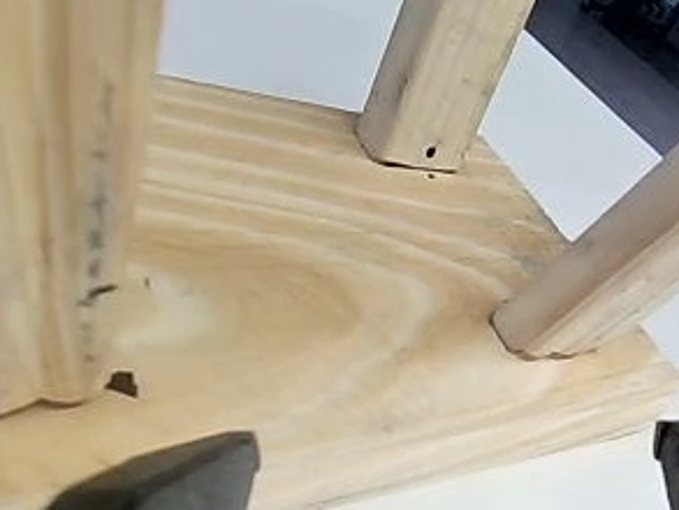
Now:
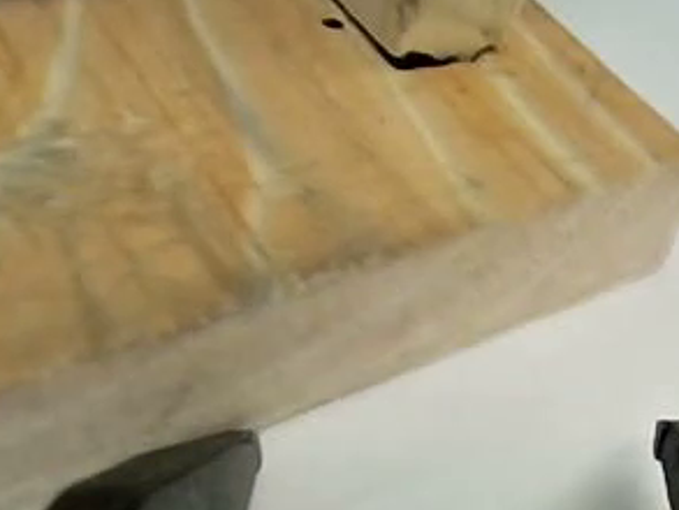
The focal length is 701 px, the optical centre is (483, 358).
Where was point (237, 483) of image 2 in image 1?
on the gripper
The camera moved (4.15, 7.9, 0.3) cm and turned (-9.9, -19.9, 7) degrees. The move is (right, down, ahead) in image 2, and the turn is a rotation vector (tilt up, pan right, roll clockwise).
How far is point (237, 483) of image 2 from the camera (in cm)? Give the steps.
Match in image 1: it moves with the camera, so can't triangulate
Depth ≈ 9.0 cm
